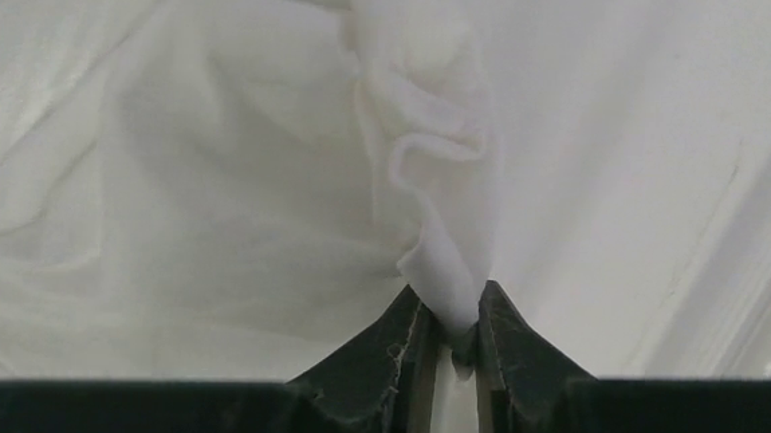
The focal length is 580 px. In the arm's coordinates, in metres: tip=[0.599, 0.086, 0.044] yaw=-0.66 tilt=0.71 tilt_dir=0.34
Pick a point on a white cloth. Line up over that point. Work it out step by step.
White cloth: pixel (431, 168)
Where the gripper would land: (425, 261)
Offset right in the picture ~ -0.001 m
Offset up in the picture ~ 0.029 m
Picture right, in the arm's axes = (cos(yaw), sin(yaw)) = (cos(-0.66), sin(-0.66)) = (0.790, -0.613)
Picture up, in the arm's axes = (-sin(yaw), cos(yaw)) = (0.613, 0.790)
Move = offset right * picture right + offset up * picture up = -0.001 * (0.790, -0.613) + 0.029 * (0.613, 0.790) = (0.017, 0.024) m
New position = tip + move = (0.599, 0.086) + (0.017, 0.024) = (0.616, 0.110) m
Distance to move = sqrt(0.017**2 + 0.024**2) = 0.029 m
Already lined up (within 0.02 m)? 0.029 >= 0.02, so no
